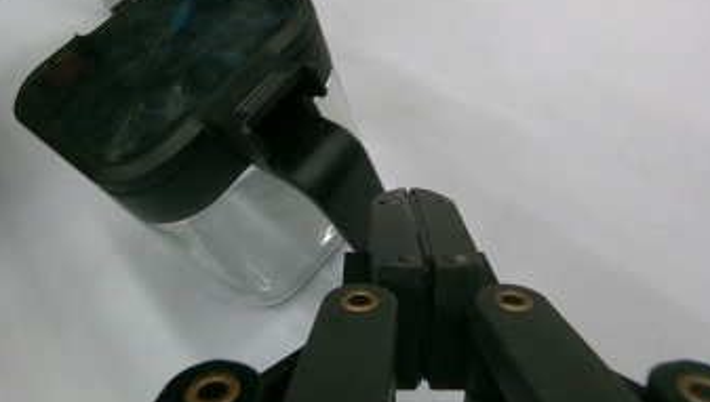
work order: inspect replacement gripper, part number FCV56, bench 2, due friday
What's the spatial distance between the spot at pixel column 1, row 55 and the lid located at column 169, row 78? I need it in inches. -> approx. 12.4 in
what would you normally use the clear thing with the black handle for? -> holding and pouring liquid
How far does the camera sit from the spot at pixel column 1, row 55? I need it in inches. -> approx. 13.4 in
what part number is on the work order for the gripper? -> the part number is FCV56.
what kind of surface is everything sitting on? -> a plain white surface
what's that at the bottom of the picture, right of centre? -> that's part of the robot's black gripper.
How far off is the lid located at column 169, row 78 from whoever took this picture? I need it in inches. -> approx. 4.6 in
